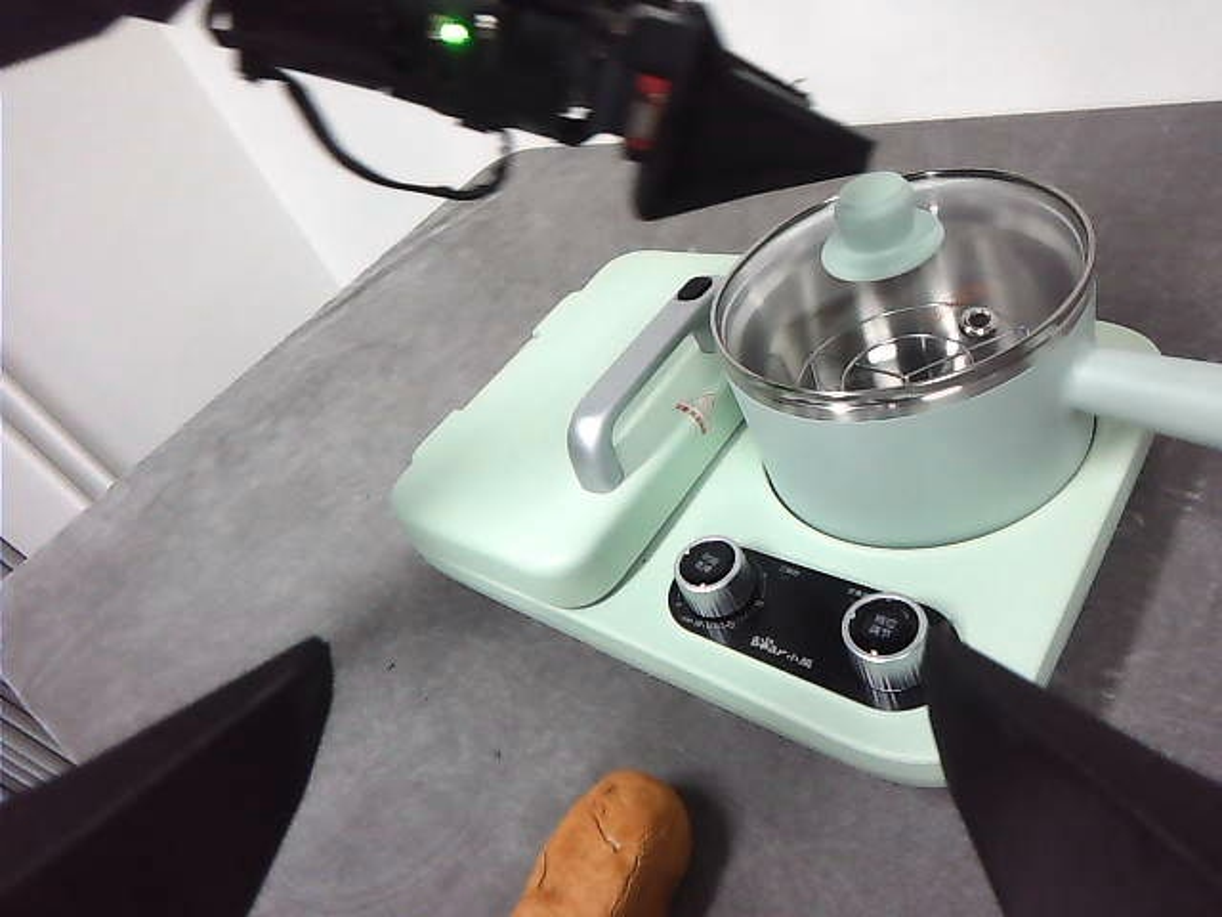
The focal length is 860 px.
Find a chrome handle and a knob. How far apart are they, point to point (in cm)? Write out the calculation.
Chrome handle: pixel (684, 316), depth ≈ 44.5 cm
Knob: pixel (715, 574), depth ≈ 38.2 cm
Offset across the image ≈ 12.5 cm
Depth offset = 44.5 - 38.2 = 6.3 cm
Distance = √(offset across the image² + depth offset²) = √(12.5² + 6.3²) = 14.0 cm
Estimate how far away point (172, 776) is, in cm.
8.6
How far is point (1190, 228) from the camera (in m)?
0.53
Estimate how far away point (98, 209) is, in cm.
132.1
